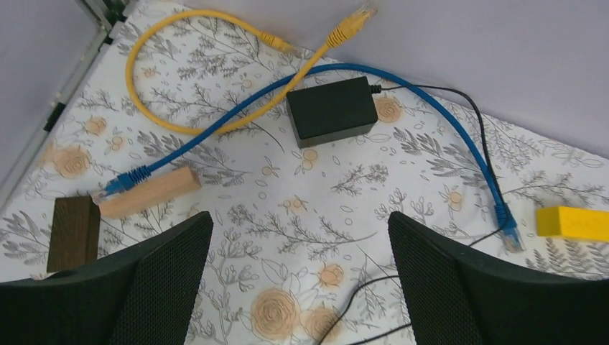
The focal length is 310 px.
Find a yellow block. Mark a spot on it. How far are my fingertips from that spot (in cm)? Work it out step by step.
Where the fingertips would meet: pixel (301, 214), depth ≈ 14.9 cm
Yellow block: pixel (575, 223), depth ≈ 25.5 cm
Ahead = object depth − fingertip depth = 25.5 − 14.9 = 10.6 cm
Right of the fingertips ≈ 22.8 cm
Down from the fingertips ≈ 2.1 cm
Straight-line distance = √(ahead² + right² + down²) = √(10.6² + 22.8² + 2.1²) = 25.2 cm
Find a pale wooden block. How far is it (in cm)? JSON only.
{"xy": [151, 192], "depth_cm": 24.8}
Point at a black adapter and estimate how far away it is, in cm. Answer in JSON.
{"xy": [332, 111], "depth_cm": 26.5}
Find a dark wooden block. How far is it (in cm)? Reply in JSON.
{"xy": [72, 225], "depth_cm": 24.7}
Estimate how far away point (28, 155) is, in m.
0.303
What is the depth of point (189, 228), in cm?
11.9
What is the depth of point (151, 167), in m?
0.248
